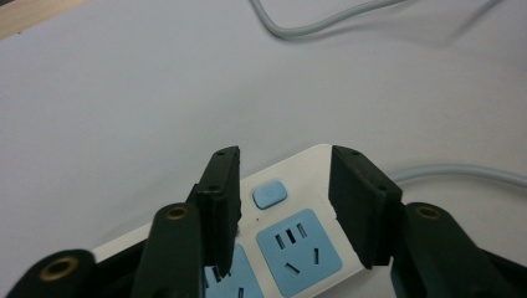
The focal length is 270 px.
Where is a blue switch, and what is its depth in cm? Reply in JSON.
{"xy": [270, 193], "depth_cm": 15.1}
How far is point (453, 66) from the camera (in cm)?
22.5
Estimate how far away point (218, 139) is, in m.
0.202
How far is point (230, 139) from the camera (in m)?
0.202
